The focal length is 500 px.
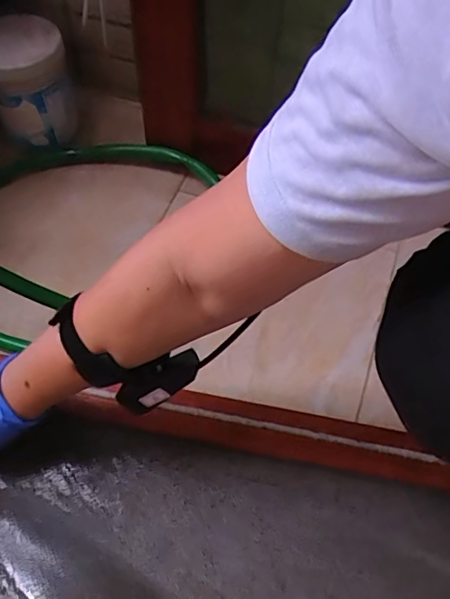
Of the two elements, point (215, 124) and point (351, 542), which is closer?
point (351, 542)

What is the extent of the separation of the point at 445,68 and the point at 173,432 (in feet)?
1.353

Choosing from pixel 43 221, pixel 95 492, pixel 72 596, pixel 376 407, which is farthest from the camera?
pixel 43 221

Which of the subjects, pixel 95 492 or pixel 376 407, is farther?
pixel 376 407

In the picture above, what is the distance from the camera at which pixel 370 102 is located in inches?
7.32

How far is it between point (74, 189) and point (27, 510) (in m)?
0.432

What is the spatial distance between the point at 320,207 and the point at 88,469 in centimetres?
38.1

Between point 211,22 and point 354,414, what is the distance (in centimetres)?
45.1

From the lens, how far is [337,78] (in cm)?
19.5

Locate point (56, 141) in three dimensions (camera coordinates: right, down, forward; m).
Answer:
(-0.246, -0.229, 0.738)

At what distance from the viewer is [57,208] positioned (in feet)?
2.248

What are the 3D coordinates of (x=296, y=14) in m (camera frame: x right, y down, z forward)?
(0.084, -0.339, 0.625)

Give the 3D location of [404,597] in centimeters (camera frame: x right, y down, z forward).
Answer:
(15.8, 26.2, 43.5)

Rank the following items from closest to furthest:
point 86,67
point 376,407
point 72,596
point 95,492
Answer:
1. point 72,596
2. point 95,492
3. point 376,407
4. point 86,67

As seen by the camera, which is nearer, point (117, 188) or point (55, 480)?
point (55, 480)

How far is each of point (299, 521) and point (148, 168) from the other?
1.646 feet

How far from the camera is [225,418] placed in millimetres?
504

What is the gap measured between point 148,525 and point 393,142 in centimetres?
40.6

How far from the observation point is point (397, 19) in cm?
17.3

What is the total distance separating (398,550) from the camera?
0.454 metres

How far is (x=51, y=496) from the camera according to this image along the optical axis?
47.3 cm

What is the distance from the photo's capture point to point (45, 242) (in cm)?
66.7

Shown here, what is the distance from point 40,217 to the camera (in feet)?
2.211
